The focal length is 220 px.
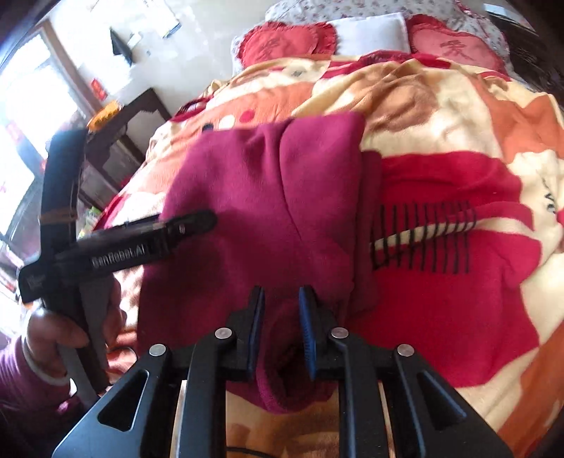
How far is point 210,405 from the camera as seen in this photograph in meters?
0.043

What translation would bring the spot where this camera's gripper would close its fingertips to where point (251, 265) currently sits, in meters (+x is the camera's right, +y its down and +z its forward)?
(-0.021, -0.018, 0.006)

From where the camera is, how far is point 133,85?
1209 mm

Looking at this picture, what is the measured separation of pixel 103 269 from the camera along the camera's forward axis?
0.088 metres

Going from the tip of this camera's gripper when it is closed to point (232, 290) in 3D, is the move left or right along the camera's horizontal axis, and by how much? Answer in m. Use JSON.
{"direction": "left", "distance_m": 0.034}

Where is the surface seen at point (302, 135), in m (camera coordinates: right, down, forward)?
(0.017, -0.085, 0.166)

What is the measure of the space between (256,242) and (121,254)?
0.084 m

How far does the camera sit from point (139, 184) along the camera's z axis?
0.377 m

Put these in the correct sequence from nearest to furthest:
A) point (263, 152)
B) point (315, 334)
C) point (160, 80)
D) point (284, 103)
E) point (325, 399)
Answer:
point (315, 334) → point (325, 399) → point (263, 152) → point (284, 103) → point (160, 80)

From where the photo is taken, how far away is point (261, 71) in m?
0.407

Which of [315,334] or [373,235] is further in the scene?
[373,235]

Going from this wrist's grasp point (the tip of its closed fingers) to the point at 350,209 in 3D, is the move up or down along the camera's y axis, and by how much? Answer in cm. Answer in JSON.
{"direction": "up", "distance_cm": 5.2}

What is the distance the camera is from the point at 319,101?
24.9 centimetres

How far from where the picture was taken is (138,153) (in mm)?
1922

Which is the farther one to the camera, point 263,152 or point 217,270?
point 263,152

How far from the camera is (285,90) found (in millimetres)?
302

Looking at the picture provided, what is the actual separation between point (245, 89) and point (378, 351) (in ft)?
1.575

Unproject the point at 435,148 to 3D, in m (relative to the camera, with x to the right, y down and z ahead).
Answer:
(0.157, -0.091, 0.168)

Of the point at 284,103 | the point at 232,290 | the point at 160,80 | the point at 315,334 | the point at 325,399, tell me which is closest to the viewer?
the point at 315,334

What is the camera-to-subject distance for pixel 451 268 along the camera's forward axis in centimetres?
12.1

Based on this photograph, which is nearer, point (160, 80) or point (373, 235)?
point (373, 235)

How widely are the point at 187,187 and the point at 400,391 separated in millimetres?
203

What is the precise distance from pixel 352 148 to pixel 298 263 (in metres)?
0.089

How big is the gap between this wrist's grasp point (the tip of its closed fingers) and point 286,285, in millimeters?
11

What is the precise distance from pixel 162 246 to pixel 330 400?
0.139 m

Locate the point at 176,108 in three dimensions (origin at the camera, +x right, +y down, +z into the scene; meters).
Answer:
(-0.890, -1.076, 1.426)

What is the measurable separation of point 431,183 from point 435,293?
10.3 cm
